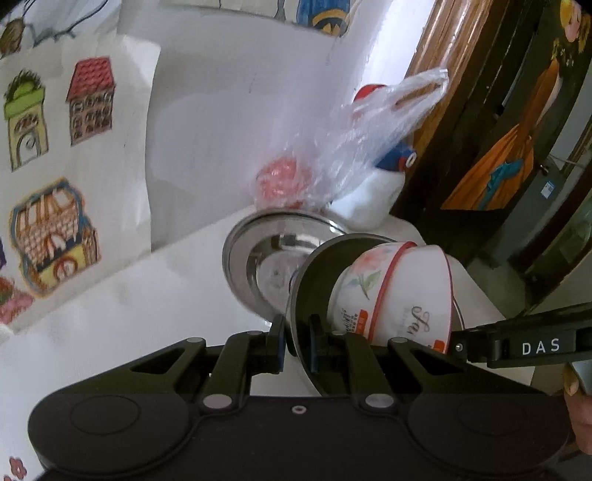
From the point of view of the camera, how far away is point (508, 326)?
10.5 centimetres

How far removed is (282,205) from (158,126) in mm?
170

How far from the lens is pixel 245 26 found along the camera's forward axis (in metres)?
0.182

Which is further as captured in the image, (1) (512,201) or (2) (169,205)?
(1) (512,201)

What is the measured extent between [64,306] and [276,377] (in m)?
0.223

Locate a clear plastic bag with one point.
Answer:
(333, 148)

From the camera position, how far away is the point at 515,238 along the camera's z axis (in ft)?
4.542

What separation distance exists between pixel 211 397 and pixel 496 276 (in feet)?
6.938

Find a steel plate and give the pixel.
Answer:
(315,289)

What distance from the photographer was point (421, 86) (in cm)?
22.1

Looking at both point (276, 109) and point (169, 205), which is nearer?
point (169, 205)

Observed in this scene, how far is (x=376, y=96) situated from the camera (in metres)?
0.233

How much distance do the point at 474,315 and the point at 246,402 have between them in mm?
399

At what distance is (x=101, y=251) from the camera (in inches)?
8.57

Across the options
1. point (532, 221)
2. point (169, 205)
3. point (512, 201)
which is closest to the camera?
point (169, 205)

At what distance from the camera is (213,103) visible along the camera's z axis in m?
0.225

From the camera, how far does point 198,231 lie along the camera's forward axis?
317mm

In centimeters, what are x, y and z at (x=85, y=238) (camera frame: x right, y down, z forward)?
(-19.2, -1.6, 19.5)

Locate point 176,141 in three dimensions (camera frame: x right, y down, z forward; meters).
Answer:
(-0.113, -0.106, 0.224)
